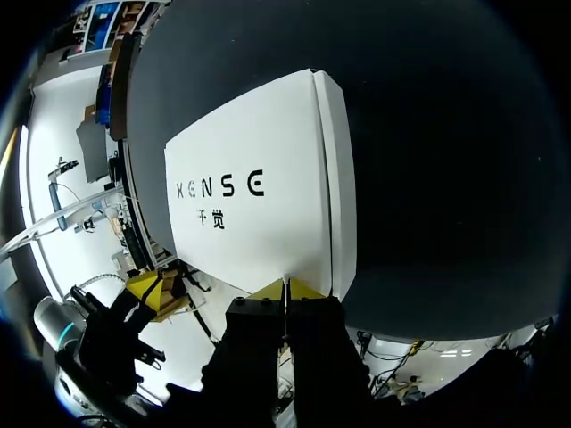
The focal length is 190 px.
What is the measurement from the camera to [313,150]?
0.080 meters

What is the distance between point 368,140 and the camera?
104mm

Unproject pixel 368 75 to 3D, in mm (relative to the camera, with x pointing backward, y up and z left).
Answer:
(-87, 89, -52)

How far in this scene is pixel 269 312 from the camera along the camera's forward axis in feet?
0.226

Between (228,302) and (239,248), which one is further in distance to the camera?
(228,302)

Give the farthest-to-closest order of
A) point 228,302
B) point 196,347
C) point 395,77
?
point 196,347 → point 228,302 → point 395,77

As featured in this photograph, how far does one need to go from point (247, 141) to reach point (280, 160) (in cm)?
2.5

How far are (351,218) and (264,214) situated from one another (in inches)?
1.97

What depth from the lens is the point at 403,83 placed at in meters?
0.077

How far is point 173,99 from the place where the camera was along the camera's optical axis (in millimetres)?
217

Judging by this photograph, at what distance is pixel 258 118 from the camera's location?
9.0 centimetres

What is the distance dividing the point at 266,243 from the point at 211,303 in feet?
9.762

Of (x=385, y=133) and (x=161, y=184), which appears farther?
(x=161, y=184)

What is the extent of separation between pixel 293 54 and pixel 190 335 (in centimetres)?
431.4

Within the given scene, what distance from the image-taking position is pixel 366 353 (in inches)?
29.55

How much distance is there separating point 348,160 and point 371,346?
99.9 cm

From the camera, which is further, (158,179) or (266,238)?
(158,179)

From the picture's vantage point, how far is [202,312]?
9.963 feet

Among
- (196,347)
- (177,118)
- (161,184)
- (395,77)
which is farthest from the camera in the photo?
(196,347)

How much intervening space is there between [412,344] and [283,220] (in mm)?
971

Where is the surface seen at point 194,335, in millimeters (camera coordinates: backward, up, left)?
(-2994, -2552, 1946)

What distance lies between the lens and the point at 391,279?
4.76 inches

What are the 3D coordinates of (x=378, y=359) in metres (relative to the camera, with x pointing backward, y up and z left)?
(-0.680, -0.767, -0.481)
